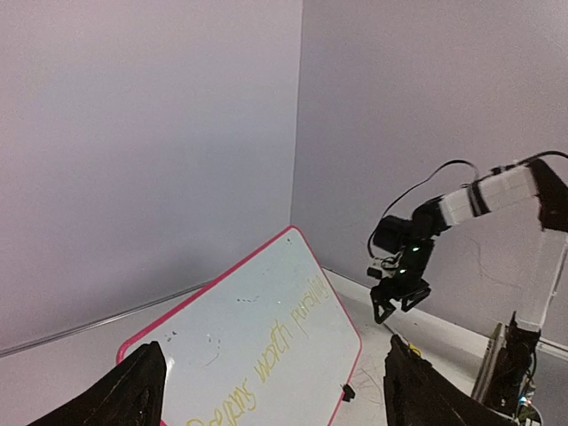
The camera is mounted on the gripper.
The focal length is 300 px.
The surface at column 141, row 18 sits 54 centimeters from the camera.
The surface at column 301, row 403 appears at a camera distance of 37 centimeters.
From the lens, the surface at column 96, row 232 is about 61 centimeters away.
Between the surface at column 325, row 95 and the surface at column 166, row 234, the more distant from the lens is the surface at column 325, row 95.
Looking at the surface at column 105, row 338 and the surface at column 410, row 157, the one further back is the surface at column 410, row 157.
The surface at column 410, row 157 and the surface at column 166, row 234 sit about 66 centimeters from each other.
